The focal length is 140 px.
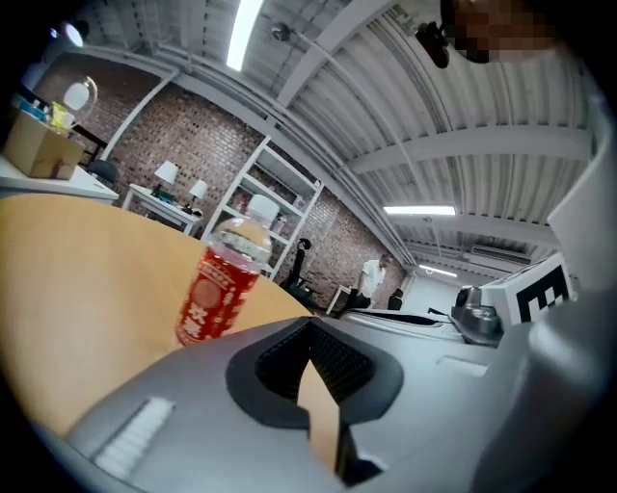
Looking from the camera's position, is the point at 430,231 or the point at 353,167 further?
the point at 430,231

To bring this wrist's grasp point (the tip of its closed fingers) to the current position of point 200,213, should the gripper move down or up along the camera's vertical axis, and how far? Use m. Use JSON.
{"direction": "up", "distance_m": 0.451}

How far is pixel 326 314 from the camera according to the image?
3.02m

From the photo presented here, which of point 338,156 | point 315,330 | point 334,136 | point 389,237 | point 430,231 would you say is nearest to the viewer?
point 315,330

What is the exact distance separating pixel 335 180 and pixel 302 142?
39.31 inches

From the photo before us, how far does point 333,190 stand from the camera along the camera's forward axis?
2.76m

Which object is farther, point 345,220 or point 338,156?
point 345,220

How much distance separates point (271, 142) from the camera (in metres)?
2.06

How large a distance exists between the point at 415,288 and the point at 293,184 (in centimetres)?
532.1

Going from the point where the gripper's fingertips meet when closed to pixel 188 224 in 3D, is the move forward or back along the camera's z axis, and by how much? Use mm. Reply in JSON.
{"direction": "forward", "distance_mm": 1054}

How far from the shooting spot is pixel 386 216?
126.99 inches

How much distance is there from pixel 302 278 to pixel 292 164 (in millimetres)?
1948

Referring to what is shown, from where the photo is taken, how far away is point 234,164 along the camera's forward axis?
186.2 centimetres

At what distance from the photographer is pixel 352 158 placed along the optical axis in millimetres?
2397

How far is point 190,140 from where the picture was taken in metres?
1.47

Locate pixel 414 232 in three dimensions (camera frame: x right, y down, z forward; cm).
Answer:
(292.6, -35.5, 346.9)

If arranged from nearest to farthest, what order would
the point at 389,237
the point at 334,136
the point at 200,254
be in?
the point at 200,254 → the point at 334,136 → the point at 389,237

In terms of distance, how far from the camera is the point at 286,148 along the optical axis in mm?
2185

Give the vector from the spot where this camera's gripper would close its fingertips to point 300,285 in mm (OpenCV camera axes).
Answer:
(-119, 592, 2180)

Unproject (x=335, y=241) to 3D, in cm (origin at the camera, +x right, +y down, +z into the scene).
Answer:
(60.8, -9.1, 304.2)

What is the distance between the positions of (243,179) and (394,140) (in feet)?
7.02

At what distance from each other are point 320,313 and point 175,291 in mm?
3044

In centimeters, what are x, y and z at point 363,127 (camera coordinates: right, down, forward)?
(81.9, -170.9, 168.9)

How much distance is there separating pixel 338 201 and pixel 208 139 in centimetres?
254.3

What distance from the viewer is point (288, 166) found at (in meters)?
1.66

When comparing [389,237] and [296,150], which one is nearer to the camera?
[296,150]

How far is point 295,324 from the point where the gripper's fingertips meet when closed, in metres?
0.03
